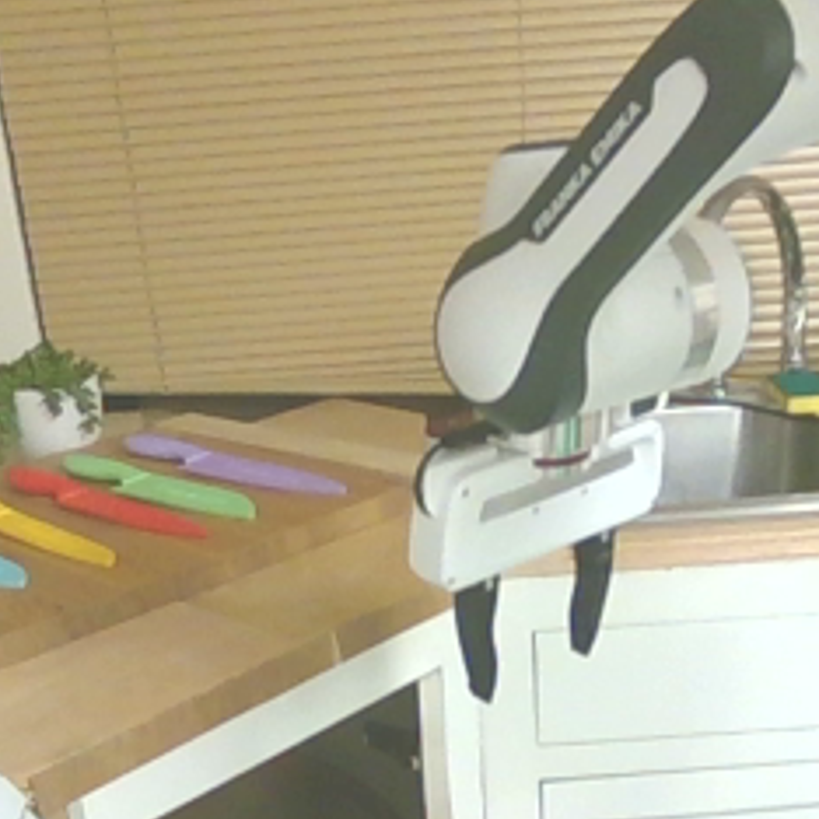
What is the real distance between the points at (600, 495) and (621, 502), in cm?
2.3
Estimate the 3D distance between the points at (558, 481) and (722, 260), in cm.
19.2
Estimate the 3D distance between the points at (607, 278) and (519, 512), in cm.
24.4
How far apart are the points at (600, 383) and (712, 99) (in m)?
0.165
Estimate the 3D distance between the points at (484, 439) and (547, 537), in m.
0.087
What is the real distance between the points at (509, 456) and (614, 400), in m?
0.126
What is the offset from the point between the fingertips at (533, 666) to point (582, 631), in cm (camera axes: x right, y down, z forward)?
3.5, -2.4, 1.2
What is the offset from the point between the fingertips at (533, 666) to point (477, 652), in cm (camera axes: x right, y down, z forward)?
-4.0, -1.1, -4.3
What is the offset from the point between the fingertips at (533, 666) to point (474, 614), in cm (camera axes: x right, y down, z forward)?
-4.3, -3.7, -6.2
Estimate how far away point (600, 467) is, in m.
0.903
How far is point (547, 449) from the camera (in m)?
0.837
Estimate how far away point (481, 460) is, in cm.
83.7
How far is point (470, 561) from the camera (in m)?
0.849
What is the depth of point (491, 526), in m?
0.851
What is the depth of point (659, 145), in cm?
60.0
